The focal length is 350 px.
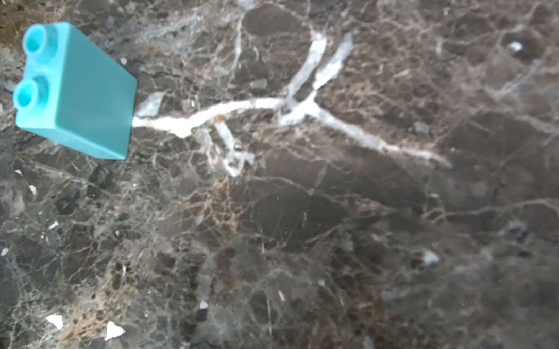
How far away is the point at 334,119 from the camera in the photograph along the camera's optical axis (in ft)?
0.402

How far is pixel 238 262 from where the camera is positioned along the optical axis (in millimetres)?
118

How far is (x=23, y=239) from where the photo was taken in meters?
0.135

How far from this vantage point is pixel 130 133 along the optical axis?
13.5cm

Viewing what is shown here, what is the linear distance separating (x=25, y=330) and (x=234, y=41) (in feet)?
0.461

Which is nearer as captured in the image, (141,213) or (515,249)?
(515,249)

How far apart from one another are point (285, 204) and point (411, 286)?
4.4cm

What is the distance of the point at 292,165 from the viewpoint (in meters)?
0.122

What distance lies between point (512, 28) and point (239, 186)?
9.3 cm

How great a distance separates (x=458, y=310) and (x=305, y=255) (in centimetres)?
4.5

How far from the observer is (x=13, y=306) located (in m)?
0.130

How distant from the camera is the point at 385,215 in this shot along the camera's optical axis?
11.4 centimetres

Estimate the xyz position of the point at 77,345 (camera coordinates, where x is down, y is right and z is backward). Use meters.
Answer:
(0.064, -0.080, -0.122)

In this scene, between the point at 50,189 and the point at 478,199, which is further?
the point at 50,189

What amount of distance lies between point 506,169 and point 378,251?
1.60 inches

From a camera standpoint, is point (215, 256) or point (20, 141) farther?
point (20, 141)

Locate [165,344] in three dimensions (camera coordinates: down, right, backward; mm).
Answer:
(58, -41, -117)

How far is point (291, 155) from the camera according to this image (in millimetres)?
122

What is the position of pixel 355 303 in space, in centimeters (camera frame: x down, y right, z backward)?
(3.8, 2.3, -11.0)

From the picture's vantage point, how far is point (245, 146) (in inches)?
4.95

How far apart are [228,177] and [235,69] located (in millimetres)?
38
